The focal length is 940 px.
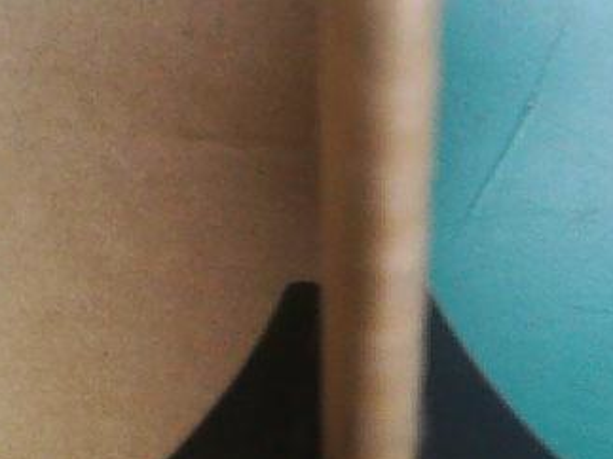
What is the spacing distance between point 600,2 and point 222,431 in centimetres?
11.7

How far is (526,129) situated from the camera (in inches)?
7.04

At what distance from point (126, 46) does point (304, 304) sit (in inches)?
3.37

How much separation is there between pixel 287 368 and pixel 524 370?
0.114m

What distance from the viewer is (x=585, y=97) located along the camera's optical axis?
0.175m

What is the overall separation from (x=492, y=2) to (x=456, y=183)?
3.7cm

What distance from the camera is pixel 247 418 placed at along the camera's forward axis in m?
0.089

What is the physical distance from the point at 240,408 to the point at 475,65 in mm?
103

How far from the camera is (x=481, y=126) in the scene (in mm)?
179

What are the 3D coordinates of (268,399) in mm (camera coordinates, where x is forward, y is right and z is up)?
(92, -4, -16)

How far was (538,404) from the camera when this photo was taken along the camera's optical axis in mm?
204

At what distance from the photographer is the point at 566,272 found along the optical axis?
19.1cm

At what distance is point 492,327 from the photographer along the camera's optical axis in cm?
19.7

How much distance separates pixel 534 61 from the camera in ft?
0.568

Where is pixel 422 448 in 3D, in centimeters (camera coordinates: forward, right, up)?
(8.5, 1.0, -1.9)

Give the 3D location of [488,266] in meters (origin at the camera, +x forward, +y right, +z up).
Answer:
(0.192, 0.037, -0.007)

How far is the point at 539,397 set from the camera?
7.99 inches

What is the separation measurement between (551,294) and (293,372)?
0.358 ft
